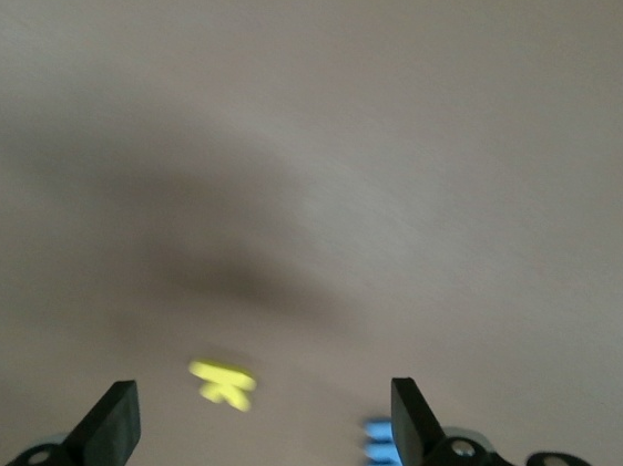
Q: Sideways, where's the blue letter located at (378, 453) compared to the fingertips? No need to be exact. Tell me briefly.
A: I'd say 64 mm to the right.
Q: how far ahead along the gripper direction is the blue letter located at (378, 453)
No need to be exact. Tell me briefly.
A: About 89 mm.
